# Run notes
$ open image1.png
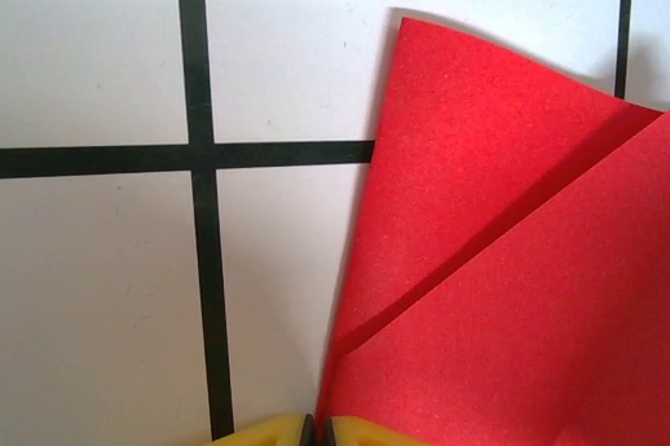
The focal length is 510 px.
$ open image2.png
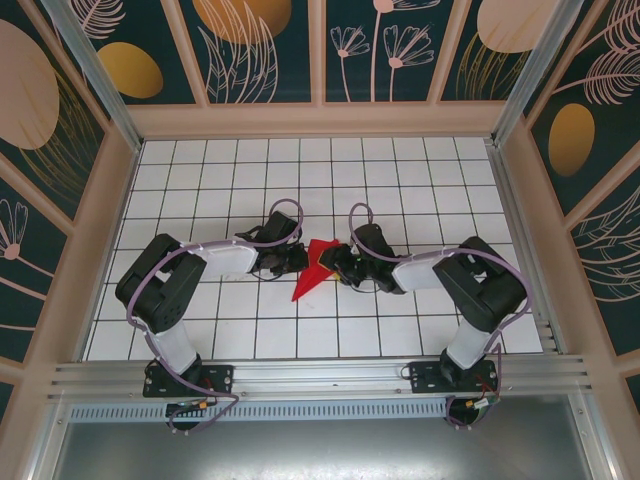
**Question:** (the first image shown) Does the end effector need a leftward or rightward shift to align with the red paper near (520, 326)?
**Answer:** right

